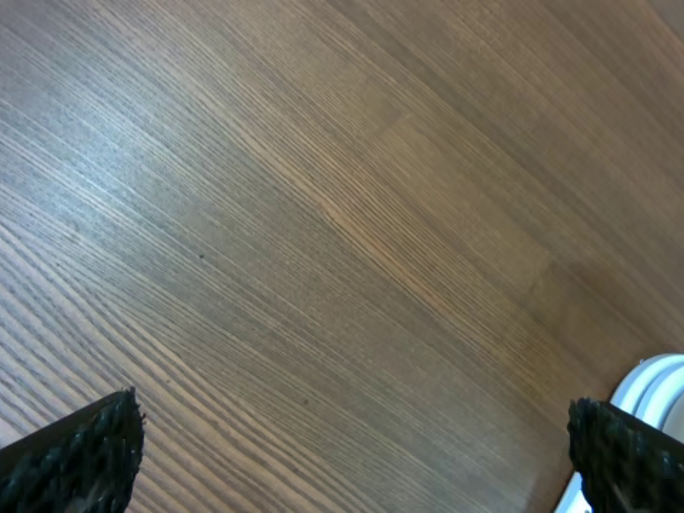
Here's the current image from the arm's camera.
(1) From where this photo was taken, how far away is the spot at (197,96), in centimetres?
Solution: It's roughly 29.7 centimetres from the lens.
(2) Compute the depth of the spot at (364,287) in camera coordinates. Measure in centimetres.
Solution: Looks like 30.9 centimetres.
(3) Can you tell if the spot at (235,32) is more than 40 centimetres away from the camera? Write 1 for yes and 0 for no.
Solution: 0
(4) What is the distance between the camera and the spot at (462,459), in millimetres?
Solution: The camera is 311 millimetres from the spot at (462,459).
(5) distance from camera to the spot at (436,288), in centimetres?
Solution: 32.3 centimetres.
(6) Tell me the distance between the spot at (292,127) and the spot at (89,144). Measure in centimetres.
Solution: Around 12.1 centimetres.
